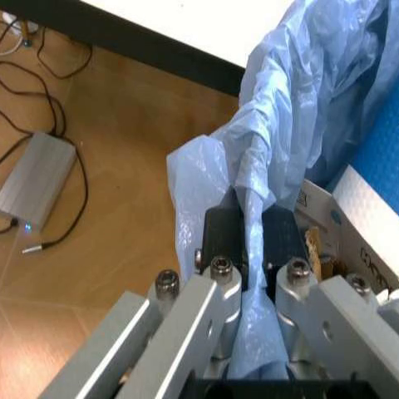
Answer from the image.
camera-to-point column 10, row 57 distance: 109.5 cm
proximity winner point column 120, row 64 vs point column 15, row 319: Point column 15, row 319
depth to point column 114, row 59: 125.3 cm
